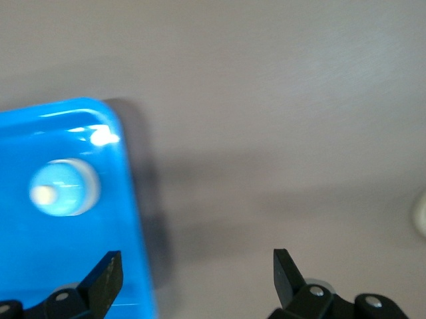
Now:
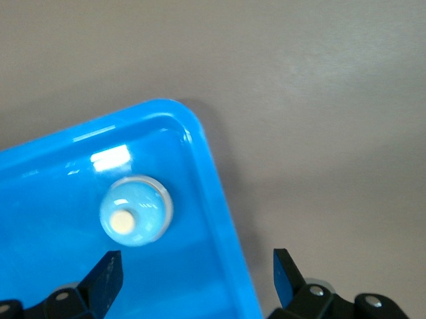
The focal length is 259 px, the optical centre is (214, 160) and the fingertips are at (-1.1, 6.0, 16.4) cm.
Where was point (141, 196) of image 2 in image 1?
[67, 176]
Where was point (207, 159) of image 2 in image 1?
[120, 153]
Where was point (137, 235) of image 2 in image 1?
[57, 208]
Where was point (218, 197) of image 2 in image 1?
[129, 188]
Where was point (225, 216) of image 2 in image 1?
[131, 204]
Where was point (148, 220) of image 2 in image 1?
[69, 198]
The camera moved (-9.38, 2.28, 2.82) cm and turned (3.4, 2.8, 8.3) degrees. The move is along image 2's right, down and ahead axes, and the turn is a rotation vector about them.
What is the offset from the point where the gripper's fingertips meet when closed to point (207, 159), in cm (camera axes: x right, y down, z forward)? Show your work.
Same point in image 1: (120, 153)
Lens distortion: small
Without the rotation = (120, 153) rotated by (-3.4, -2.8, -8.3) degrees = (106, 183)
Parallax in x = 106 − 207 = -101 px
Pixels from centre = 106 − 214 = -108 px
Depth = (focal length × move right − pixels from centre × move ahead) ÷ parallax = (259 × (-9.38) − (-108) × 2.82) ÷ (-101) = (-2429.42 − (-304.56)) ÷ (-101) = -2124.86 ÷ (-101) = 21.0 cm
Right of the camera = (x − centre x) × depth ÷ focal length = (207 − 214) × 21.0 ÷ 259 = -0.6 cm
Down from the camera = (y − centre y) × depth ÷ focal length = (159 − 160) × 21.0 ÷ 259 = -0.1 cm
From the fingertips = (right, down, depth) − fingertips = (-0.6, -0.1, 21.0) − (-1.1, 6.0, 16.4) = (0.5, -6.1, 4.6) cm
Between the fingers? no
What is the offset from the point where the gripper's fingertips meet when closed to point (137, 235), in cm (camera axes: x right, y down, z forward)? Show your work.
Same point in image 1: (57, 208)
Lens distortion: small
Without the rotation = (57, 208) rotated by (-3.4, -2.8, -8.3) degrees = (47, 250)
Parallax in x = 47 − 137 = -90 px
Pixels from centre = 47 − 214 = -167 px
Depth = (focal length × move right − pixels from centre × move ahead) ÷ parallax = (259 × (-9.38) − (-167) × 2.82) ÷ (-90) = (-2429.42 − (-470.94)) ÷ (-90) = -1958.48 ÷ (-90) = 21.8 cm
Right of the camera = (x − centre x) × depth ÷ focal length = (137 − 214) × 21.8 ÷ 259 = -6.5 cm
Down from the camera = (y − centre y) × depth ÷ focal length = (235 − 160) × 21.8 ÷ 259 = 6.3 cm
From the fingertips = (right, down, depth) − fingertips = (-6.5, 6.3, 21.8) − (-1.1, 6.0, 16.4) = (-5.4, 0.3, 5.4) cm
Between the fingers? no
